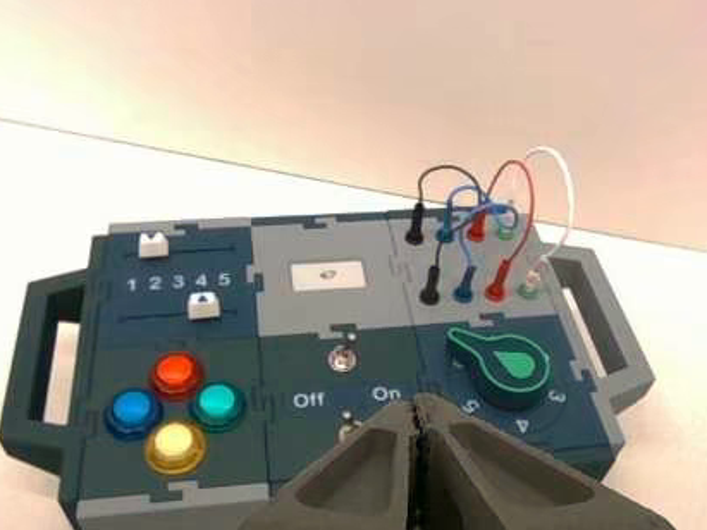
Input: Please give distance of the toggle switches near column 343, row 357 from the green knob near column 497, row 360. I need it in cm. No need to be exact.
Output: 9
Input: Depth estimate for the toggle switches near column 343, row 357, please. I need it in cm. No need to be exact.
Output: 45
Input: Is point column 546, row 317 more in the foreground than point column 233, row 479?
Output: No.
Input: Is point column 43, row 197 at a shallower depth than point column 295, row 343?
Output: No.
Input: Estimate depth: the green knob near column 497, row 360. I need it in cm. No need to be exact.
Output: 43
